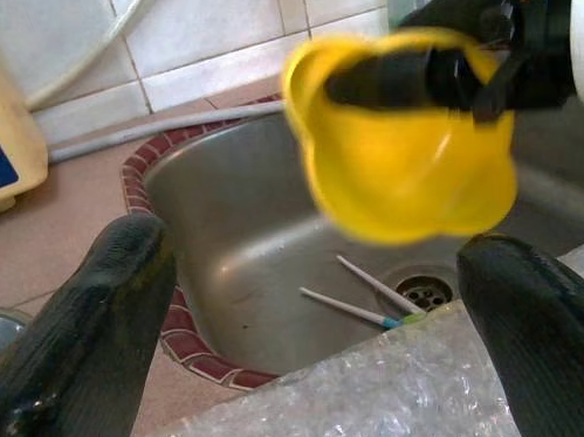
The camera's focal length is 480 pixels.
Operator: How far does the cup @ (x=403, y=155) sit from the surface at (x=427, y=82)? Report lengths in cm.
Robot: 5.3cm
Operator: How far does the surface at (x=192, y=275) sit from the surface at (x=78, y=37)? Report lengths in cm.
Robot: 24.7cm
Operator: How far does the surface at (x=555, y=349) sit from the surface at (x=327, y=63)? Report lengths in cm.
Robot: 21.0cm
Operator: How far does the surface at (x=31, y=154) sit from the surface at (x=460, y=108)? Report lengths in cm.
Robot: 28.1cm
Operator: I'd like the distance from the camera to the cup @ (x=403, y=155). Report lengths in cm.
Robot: 26.4cm
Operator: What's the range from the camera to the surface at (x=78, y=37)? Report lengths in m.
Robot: 0.441m
